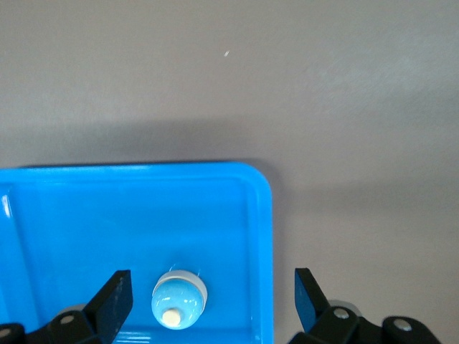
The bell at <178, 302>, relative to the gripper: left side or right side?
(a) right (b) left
b
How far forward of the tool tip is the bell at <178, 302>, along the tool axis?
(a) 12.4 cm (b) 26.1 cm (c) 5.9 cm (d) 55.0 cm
a
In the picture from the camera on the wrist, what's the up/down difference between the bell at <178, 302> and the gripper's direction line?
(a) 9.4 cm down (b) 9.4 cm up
a
